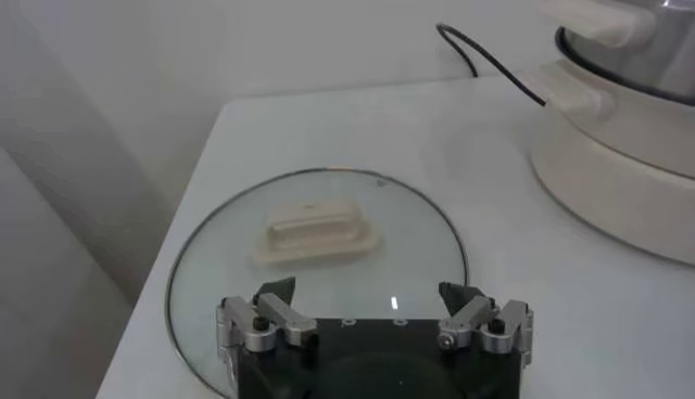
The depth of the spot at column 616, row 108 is 296 millimetres.
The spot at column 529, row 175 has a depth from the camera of 430 millimetres.
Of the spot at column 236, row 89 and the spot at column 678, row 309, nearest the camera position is the spot at column 678, row 309.
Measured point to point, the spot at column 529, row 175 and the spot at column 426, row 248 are 183 millimetres apart.
